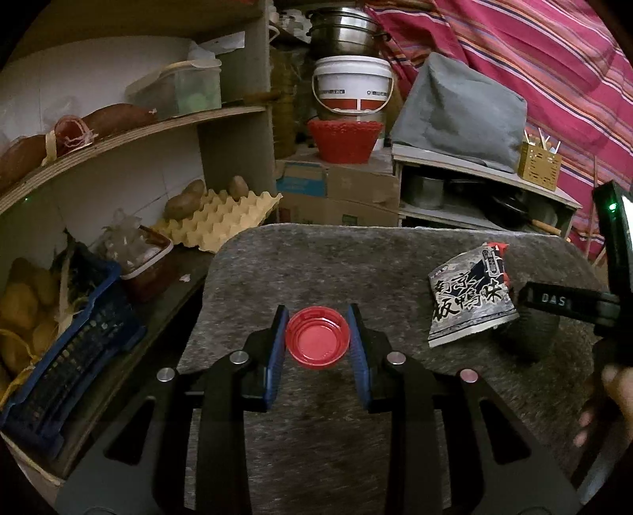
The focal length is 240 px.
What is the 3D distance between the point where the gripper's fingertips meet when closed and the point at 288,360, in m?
0.098

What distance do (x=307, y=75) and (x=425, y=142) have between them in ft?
1.738

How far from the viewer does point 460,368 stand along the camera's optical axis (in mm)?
184

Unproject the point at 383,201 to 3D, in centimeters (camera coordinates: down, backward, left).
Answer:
(-13.6, -62.1, -17.5)

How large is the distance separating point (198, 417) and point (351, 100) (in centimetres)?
91.6

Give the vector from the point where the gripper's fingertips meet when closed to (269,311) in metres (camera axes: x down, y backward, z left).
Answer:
(0.027, -0.122, 0.050)

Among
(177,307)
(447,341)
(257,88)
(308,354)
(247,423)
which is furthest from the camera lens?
(257,88)

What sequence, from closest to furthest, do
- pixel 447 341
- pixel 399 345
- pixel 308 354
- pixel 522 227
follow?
pixel 308 354, pixel 447 341, pixel 399 345, pixel 522 227

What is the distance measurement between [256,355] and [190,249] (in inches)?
20.31

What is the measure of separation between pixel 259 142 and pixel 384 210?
0.391 meters

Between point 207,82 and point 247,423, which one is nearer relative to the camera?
point 247,423

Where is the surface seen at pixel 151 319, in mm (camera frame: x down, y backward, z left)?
(117, -348, 291)

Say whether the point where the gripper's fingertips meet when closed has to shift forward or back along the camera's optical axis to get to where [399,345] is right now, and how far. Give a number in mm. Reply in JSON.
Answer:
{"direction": "forward", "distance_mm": 82}

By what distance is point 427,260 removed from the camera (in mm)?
312

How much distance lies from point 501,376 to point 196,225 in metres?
0.642

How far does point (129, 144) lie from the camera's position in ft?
1.395

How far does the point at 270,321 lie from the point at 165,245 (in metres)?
0.281

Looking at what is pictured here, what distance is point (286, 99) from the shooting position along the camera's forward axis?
0.711 m

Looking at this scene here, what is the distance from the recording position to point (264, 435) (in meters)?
0.144

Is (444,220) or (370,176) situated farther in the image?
(444,220)

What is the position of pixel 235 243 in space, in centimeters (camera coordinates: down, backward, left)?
(-1.4, -36.0, 12.5)

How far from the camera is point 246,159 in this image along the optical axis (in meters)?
0.658

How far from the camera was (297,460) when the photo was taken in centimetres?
12.8

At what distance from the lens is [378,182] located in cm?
60.8

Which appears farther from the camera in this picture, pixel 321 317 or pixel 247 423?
pixel 247 423

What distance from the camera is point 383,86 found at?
0.725 metres

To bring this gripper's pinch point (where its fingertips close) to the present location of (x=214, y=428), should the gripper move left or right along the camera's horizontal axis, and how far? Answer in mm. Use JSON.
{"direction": "left", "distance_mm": 25}
